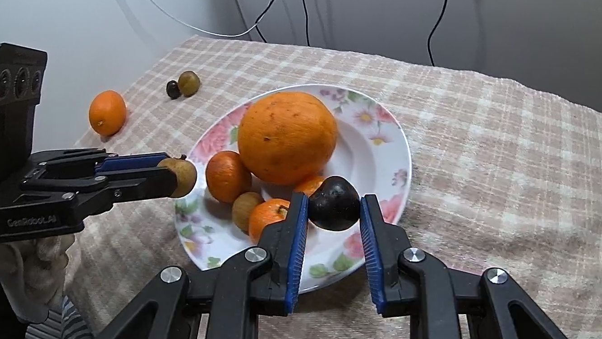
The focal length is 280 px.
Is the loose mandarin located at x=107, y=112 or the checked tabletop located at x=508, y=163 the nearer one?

Should be the checked tabletop.

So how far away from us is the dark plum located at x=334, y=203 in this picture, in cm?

I'd say 11.7 centimeters.

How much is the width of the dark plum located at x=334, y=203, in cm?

I'd say 2.3 centimeters.

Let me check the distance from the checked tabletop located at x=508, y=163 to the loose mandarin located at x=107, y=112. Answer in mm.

About 487 millimeters.

